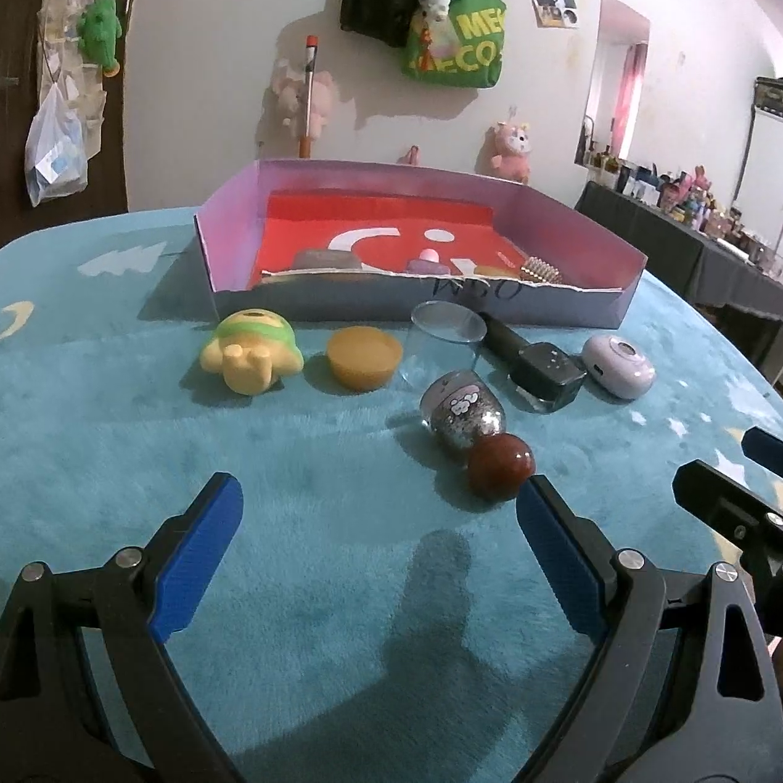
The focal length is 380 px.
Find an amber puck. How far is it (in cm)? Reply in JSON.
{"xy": [365, 356], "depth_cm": 18.1}
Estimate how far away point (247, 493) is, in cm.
13.3
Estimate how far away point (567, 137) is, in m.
1.18
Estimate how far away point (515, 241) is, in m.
0.41
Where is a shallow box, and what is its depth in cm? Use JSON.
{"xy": [279, 208], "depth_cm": 36.1}
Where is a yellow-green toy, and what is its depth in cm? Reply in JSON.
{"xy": [251, 347], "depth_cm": 15.6}
